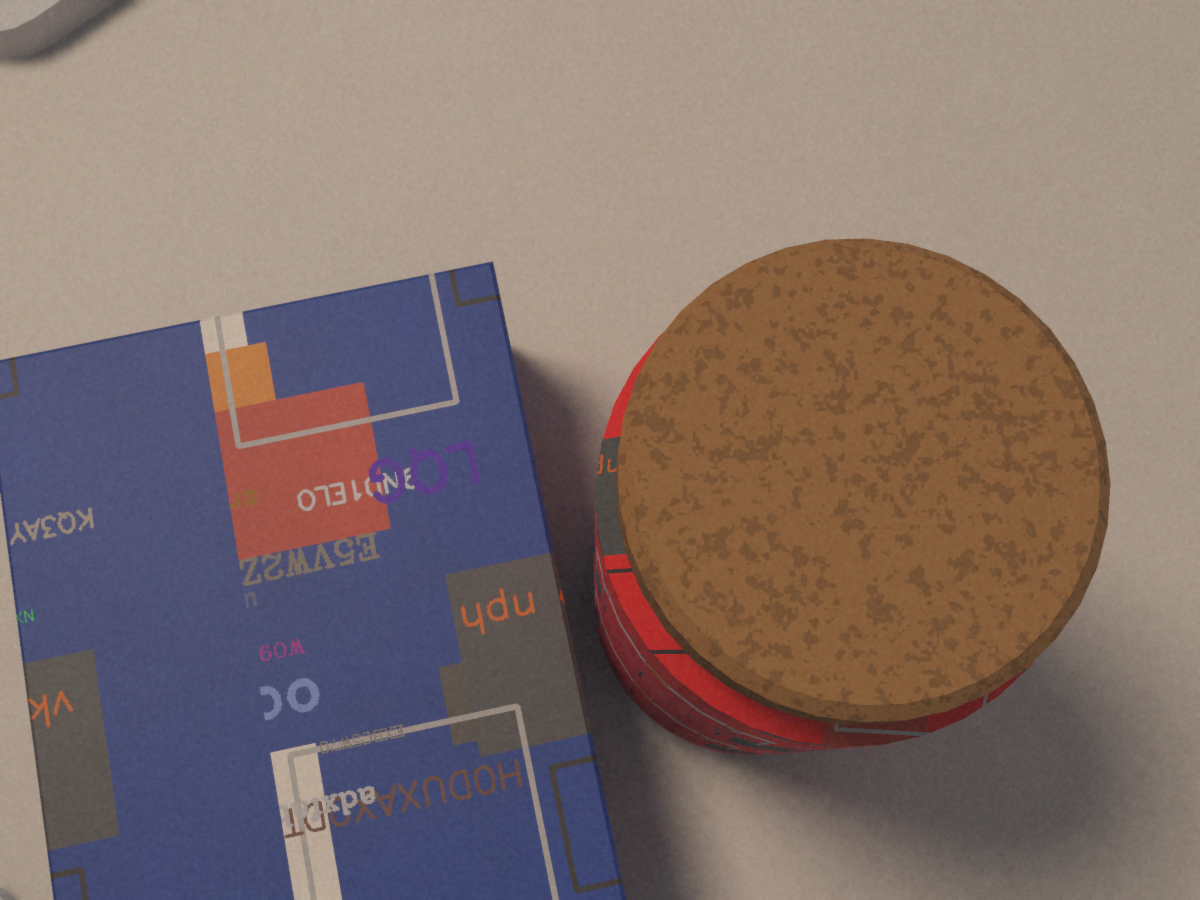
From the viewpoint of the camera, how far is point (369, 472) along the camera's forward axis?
0.284 metres

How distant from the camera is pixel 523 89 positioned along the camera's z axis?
366 mm

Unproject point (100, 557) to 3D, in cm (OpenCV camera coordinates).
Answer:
(-9.4, 2.0, 28.1)

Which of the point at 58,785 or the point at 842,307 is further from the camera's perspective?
the point at 58,785

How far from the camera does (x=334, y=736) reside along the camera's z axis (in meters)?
0.274

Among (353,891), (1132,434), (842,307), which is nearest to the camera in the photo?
(842,307)

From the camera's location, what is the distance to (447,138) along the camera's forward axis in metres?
0.363

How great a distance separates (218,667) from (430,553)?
4.4cm

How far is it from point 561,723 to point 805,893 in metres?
0.087

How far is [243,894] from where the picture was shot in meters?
0.268

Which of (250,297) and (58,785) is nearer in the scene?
(58,785)

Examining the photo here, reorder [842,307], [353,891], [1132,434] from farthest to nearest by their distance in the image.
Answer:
[1132,434] → [353,891] → [842,307]

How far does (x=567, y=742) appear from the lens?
0.274 meters

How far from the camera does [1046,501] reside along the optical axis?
19.1cm

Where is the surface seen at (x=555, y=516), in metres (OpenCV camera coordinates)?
(-0.010, 0.015, 0.344)

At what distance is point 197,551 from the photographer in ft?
0.922

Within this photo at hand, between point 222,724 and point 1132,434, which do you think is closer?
point 222,724

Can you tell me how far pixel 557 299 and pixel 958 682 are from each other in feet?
0.620

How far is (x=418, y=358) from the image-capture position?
289mm

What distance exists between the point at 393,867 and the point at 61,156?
19.7 centimetres

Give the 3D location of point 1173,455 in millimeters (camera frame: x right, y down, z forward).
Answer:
(134, 1, 347)

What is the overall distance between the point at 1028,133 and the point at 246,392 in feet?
0.659

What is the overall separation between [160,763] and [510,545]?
0.075 metres
